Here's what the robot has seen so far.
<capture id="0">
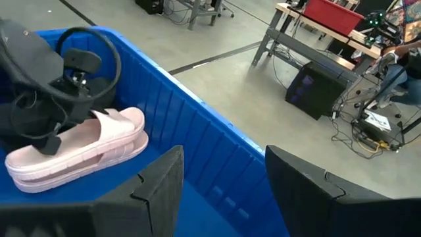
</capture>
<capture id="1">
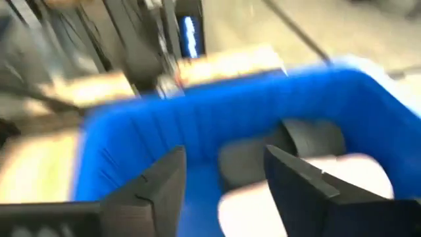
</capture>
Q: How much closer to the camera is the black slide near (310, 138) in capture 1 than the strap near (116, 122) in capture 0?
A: 2.4 inches
